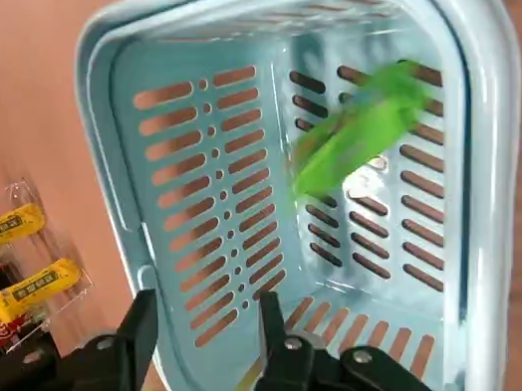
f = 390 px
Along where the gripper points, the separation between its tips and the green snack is 0.129 metres.
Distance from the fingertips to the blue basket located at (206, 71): 0.196 metres.
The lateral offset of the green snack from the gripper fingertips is 0.118 metres right.
